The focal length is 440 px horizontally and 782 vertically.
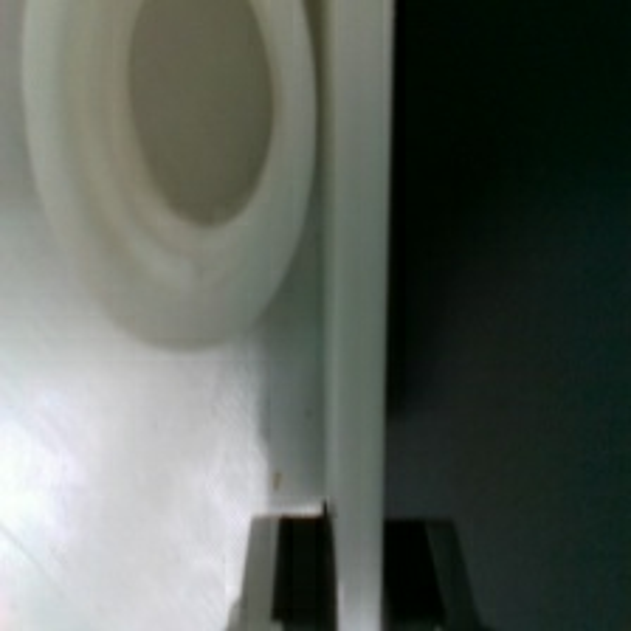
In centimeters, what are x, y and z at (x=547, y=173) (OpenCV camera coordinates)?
(5.5, -1.9, 10.9)

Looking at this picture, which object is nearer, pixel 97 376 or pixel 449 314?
pixel 97 376

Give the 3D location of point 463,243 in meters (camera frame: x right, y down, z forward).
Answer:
(0.036, -0.009, 0.111)

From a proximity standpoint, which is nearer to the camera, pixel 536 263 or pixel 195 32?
pixel 195 32

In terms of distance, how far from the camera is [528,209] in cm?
11.0

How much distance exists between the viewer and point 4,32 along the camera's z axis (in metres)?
0.07

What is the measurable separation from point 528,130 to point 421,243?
2.9cm

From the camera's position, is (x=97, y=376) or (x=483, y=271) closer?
(x=97, y=376)

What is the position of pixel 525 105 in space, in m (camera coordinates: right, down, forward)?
(0.048, -0.027, 0.105)

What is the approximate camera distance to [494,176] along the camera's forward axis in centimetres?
10.8

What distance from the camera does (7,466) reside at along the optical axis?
0.289 ft

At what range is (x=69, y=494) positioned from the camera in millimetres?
90

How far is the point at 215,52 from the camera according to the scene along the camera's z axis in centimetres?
7.5

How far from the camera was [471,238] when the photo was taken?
111 mm

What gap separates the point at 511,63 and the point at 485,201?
0.061 feet

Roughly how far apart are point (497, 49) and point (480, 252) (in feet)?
0.09

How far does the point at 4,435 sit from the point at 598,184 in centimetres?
13.6

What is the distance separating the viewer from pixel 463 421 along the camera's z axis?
0.393 feet

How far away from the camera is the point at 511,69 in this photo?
10.4cm

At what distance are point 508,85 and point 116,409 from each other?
9.4 cm
